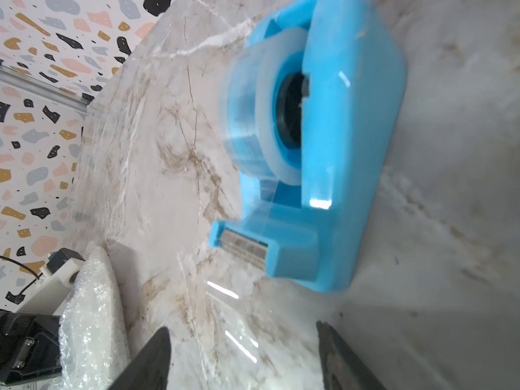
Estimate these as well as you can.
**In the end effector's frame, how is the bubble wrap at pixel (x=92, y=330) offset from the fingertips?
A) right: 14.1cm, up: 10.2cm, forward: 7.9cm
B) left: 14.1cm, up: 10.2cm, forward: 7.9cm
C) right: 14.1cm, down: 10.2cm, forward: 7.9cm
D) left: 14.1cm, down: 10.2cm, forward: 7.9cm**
D

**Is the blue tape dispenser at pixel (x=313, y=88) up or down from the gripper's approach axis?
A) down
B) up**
B

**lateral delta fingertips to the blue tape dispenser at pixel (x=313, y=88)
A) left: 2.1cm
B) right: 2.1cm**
B

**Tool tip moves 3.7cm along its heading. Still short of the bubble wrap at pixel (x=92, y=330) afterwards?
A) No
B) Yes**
B

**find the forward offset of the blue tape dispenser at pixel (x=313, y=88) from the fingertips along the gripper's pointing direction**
1.8cm

